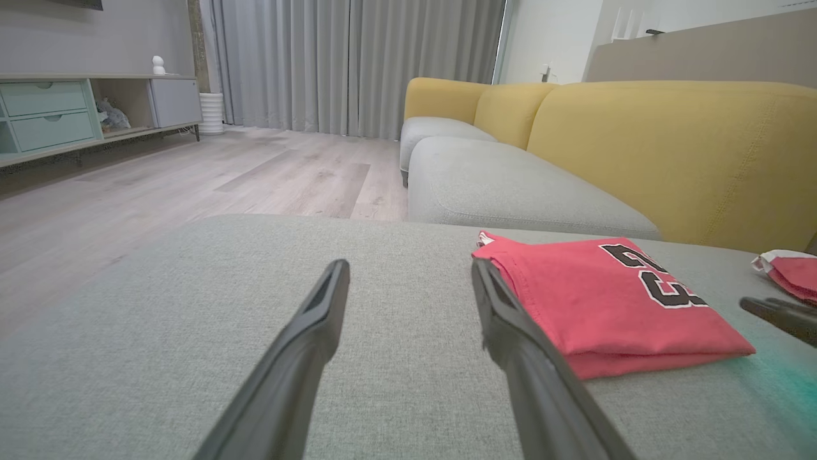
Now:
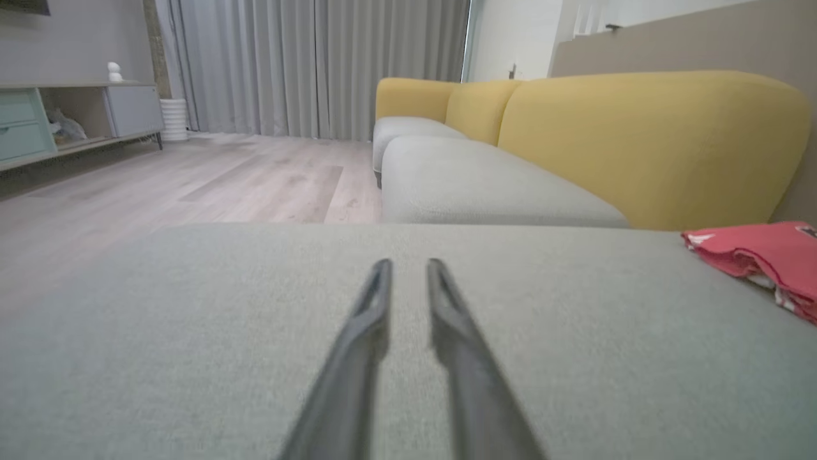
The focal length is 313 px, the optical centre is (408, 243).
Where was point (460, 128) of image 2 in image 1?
[489, 130]
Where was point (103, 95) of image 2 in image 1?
[147, 87]
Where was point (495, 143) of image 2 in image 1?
[525, 146]
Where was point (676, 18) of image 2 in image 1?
[722, 26]
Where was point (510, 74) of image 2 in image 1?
[544, 77]
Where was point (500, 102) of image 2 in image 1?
[532, 106]
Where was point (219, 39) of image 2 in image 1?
[257, 36]
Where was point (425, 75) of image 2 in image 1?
[455, 76]
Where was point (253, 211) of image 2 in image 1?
[283, 204]
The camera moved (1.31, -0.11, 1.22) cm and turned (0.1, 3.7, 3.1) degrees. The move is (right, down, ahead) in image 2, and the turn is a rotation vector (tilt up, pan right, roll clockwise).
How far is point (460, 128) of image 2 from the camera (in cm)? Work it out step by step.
Same point in image 1: (489, 130)
Lens distortion: small
Without the rotation = (489, 130) rotated by (-0.1, -3.7, -3.1) degrees = (462, 129)
Disparity in x = 462 - 460 = 2 px, too small to triangulate
Depth by eye ≈ 223.3 cm
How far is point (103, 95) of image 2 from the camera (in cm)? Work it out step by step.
Same point in image 1: (147, 87)
Lens distortion: too large to triangulate
Depth by eye ≈ 182.4 cm
